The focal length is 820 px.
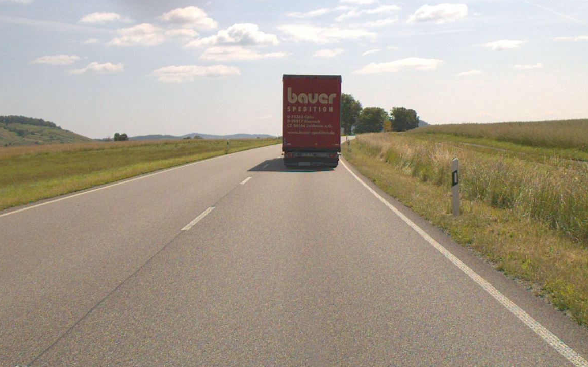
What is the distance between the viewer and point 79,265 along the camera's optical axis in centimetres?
972

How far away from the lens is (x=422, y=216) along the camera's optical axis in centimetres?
1558

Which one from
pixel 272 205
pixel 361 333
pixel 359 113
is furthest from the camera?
pixel 359 113

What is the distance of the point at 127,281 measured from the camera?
8.62 meters

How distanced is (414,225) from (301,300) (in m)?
6.75

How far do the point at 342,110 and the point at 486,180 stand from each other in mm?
15319

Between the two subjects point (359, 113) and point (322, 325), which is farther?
point (359, 113)

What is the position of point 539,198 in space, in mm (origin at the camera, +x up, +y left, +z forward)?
(-250, -4457, 14951)

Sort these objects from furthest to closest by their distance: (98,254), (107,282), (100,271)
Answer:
(98,254)
(100,271)
(107,282)

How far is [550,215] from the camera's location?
559 inches

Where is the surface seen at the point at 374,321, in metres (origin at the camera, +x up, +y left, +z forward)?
(-1.10, -0.68, 6.97)

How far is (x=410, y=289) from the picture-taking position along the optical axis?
824 centimetres

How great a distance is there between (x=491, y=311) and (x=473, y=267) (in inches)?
96.0

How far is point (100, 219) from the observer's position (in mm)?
14739

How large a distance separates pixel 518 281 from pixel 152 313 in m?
4.01

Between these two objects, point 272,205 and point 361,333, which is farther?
point 272,205

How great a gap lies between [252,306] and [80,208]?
1053 cm

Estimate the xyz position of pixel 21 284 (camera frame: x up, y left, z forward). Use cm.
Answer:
(-98, 279, 855)

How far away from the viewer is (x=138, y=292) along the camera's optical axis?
8193mm

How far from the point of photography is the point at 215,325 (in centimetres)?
670

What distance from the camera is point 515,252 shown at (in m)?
10.5

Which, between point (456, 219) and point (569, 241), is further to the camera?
point (456, 219)

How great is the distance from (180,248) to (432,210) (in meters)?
6.41
